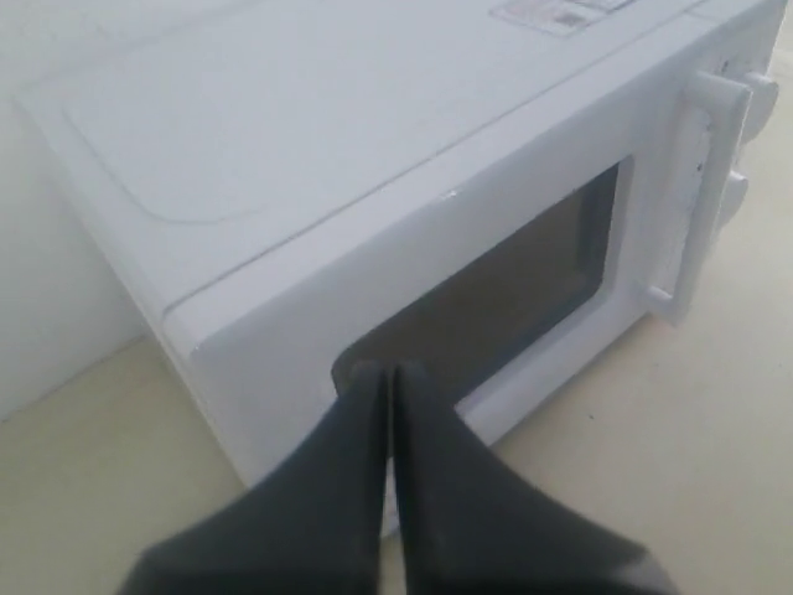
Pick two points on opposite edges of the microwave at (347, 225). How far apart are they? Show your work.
True size ≈ 36.7 cm
Opposite edges: (112, 266), (740, 158)
Apparent size = √((740 - 112)² + (266 - 158)²) = 637 px
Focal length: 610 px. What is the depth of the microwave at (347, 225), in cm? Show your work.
Distance = focal length · true size / apparent size = 610 · 36.7 / 637 = 35.1 cm
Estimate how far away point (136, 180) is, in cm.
33.1
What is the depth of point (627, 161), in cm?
38.1
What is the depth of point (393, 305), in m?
0.303
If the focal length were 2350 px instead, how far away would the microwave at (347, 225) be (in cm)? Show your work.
Distance = focal length · true size / apparent size = 2350 · 36.7 / 637 = 135.4 cm
